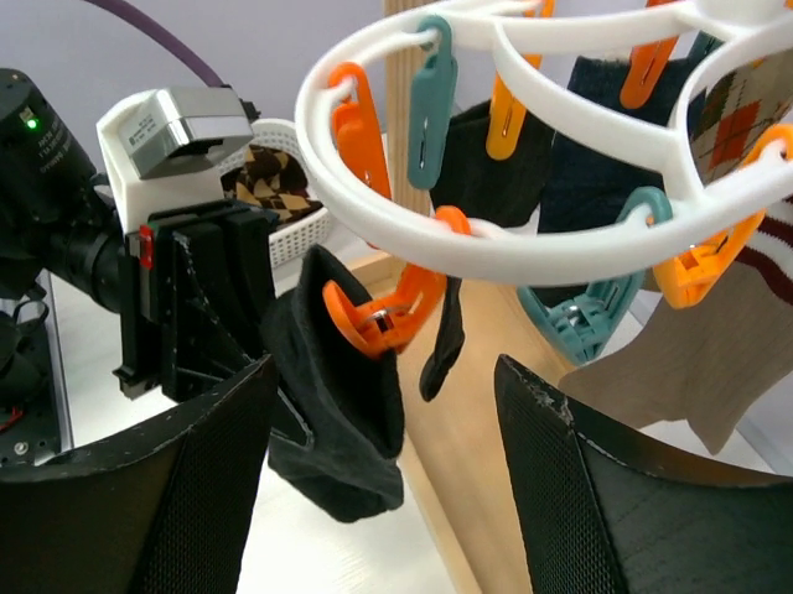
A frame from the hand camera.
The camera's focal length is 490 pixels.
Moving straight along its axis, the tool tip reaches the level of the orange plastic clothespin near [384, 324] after 9mm.
